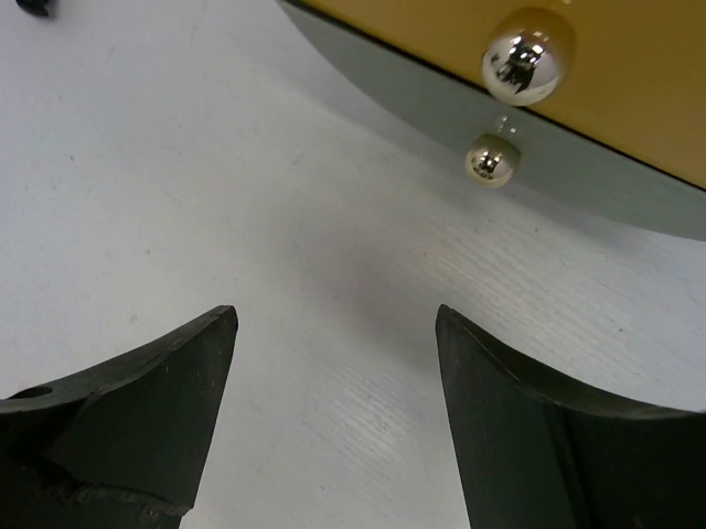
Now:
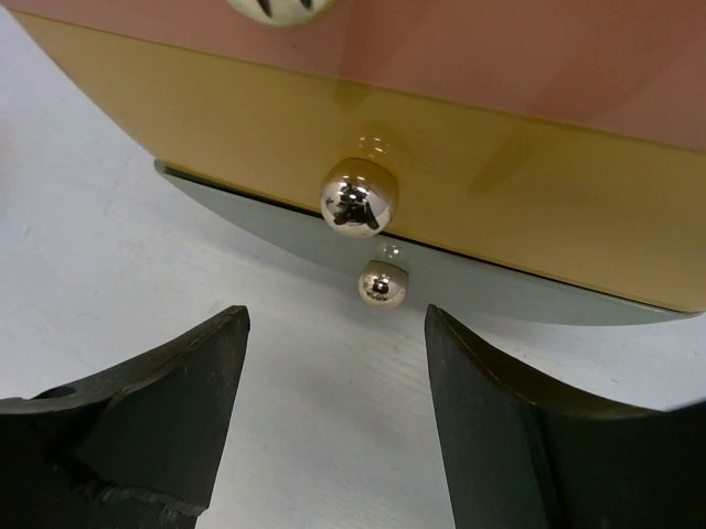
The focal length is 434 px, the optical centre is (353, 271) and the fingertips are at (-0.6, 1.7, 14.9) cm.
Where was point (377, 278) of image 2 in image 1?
[488, 154]
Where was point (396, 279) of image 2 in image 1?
[508, 158]
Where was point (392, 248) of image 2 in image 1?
[510, 123]
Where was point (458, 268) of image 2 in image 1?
[582, 154]
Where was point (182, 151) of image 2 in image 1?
out of view
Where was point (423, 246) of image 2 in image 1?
[552, 124]
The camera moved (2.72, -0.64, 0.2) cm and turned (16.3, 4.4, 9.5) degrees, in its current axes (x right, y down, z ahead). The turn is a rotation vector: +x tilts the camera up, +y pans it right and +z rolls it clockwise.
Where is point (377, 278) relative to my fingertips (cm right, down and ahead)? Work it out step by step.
In image 1: (488, 154)
Lens distortion: small
Corrected for the turn = (488, 154) rotated by (-16.3, -4.4, -9.5) degrees = (438, 264)
Shift in x = 438 - 377 = 61 px
Pixels from centre = 438 - 353 = 85 px
Depth = (focal length × move right - pixels from centre × move ahead) / shift = (434 × 2.72 - 85 × 0.2) / 61 = (1180.48 - 17) / 61 = 1163.48 / 61 = 19.1 cm
Right of the camera = (x - centre x) × depth / focal length = (377 - 353) × 19.1 / 434 = 1.1 cm
Down from the camera = (y - centre y) × depth / focal length = (278 - 271) × 19.1 / 434 = 0.3 cm
Offset = (right, down, depth) - fingertips = (1.1, 0.3, 19.1) - (-0.6, 1.7, 14.9) = (1.7, -1.4, 4.2) cm
Would closing now pinch that exact spot? no
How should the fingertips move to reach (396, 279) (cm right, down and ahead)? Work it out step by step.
In image 1: (508, 158)
Lens distortion: small
Corrected for the turn = (508, 158) rotated by (-16.3, -4.4, -9.5) degrees = (457, 265)
Shift in x = 457 - 396 = 61 px
Pixels from centre = 457 - 353 = 104 px
Depth = (focal length × move right - pixels from centre × move ahead) / shift = (434 × 2.72 - 104 × 0.2) / 61 = (1180.48 - 20.8) / 61 = 1159.68 / 61 = 19.0 cm
Right of the camera = (x - centre x) × depth / focal length = (396 - 353) × 19.0 / 434 = 1.9 cm
Down from the camera = (y - centre y) × depth / focal length = (279 - 271) × 19.0 / 434 = 0.4 cm
Offset = (right, down, depth) - fingertips = (1.9, 0.4, 19.0) - (-0.6, 1.7, 14.9) = (2.5, -1.3, 4.1) cm
Would closing now pinch that exact spot? no
